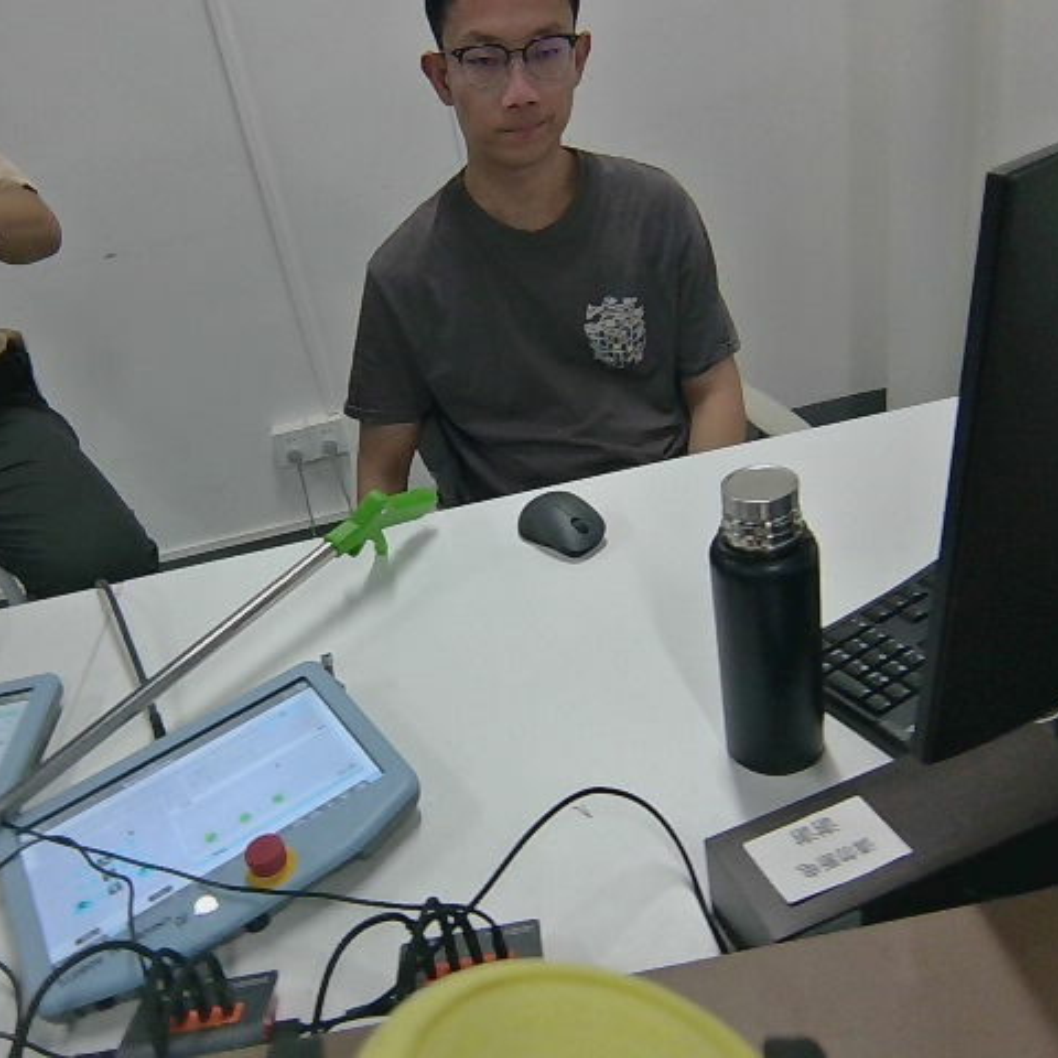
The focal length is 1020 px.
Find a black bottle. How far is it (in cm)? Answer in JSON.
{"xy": [763, 549], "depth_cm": 64.9}
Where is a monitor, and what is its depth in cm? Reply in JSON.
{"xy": [1048, 563], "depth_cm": 49.3}
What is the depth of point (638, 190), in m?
1.305
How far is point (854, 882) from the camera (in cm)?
56.7
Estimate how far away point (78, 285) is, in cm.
218.8
